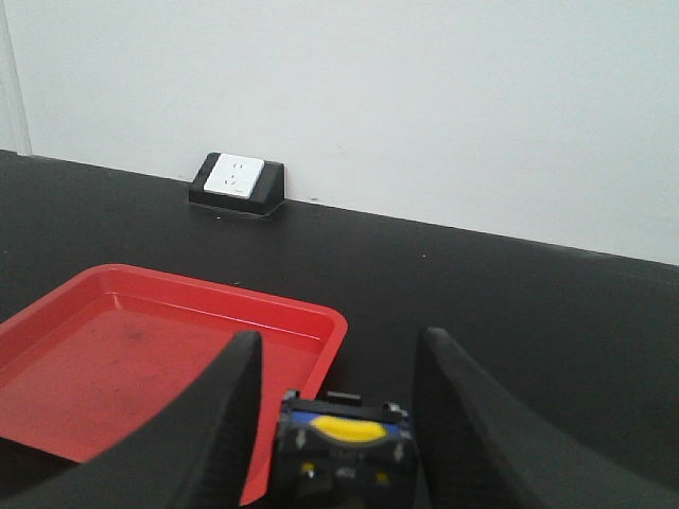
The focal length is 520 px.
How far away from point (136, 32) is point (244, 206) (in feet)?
1.19

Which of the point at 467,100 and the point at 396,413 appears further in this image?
the point at 467,100

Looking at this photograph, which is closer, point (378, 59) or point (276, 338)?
point (276, 338)

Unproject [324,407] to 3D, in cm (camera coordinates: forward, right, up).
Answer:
(11.3, -0.3, -3.7)

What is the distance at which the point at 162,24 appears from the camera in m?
0.90

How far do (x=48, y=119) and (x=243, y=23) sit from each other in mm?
485

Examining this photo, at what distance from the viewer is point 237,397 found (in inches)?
3.56

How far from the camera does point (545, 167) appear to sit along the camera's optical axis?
32.20 inches

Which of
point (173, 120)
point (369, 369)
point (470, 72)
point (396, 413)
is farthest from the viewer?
point (173, 120)

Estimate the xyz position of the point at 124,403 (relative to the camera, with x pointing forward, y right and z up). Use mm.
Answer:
(487, -195, -152)

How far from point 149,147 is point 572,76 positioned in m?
0.75

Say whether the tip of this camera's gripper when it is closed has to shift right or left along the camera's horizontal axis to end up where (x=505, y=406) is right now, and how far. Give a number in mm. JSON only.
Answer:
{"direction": "right", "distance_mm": 27}

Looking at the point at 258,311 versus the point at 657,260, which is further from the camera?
the point at 657,260

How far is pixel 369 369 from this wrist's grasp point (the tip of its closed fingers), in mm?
445

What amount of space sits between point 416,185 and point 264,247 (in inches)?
11.19

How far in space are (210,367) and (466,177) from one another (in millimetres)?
811

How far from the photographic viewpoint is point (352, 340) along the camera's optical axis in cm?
59.4

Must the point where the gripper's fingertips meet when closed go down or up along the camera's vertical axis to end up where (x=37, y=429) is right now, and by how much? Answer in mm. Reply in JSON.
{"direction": "down", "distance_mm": 134}

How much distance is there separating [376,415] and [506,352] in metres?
0.52

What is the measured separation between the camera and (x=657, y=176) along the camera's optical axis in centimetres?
77.9

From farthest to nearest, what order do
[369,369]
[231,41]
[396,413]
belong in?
[231,41] → [369,369] → [396,413]

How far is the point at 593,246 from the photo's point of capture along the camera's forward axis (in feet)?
2.78

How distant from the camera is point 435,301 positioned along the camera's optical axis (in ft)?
2.23

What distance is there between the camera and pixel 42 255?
2.406 ft

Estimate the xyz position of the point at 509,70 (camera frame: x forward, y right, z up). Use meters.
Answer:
(0.774, 0.254, 0.248)

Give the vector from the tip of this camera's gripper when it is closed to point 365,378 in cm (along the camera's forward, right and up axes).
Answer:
(41.8, 2.9, -11.3)

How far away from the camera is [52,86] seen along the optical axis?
102.6 centimetres
